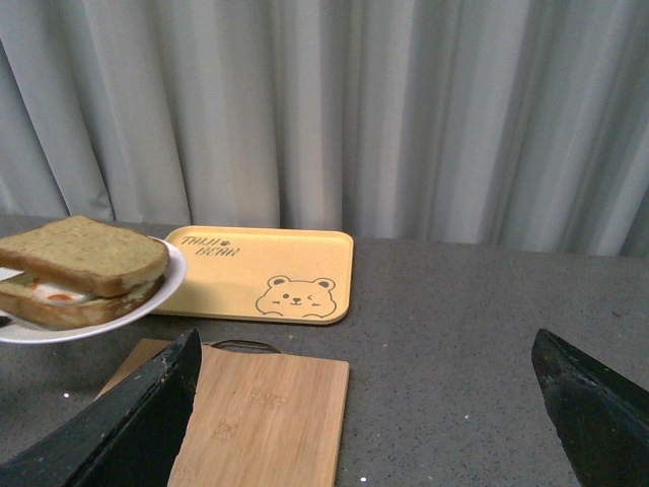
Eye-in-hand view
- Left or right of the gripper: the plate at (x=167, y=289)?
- Left for the plate at (x=167, y=289).
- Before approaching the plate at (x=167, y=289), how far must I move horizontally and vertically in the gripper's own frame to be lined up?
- Move 169 mm to the left and 172 mm down.
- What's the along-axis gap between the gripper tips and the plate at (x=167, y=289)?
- 258 mm along the approach axis.
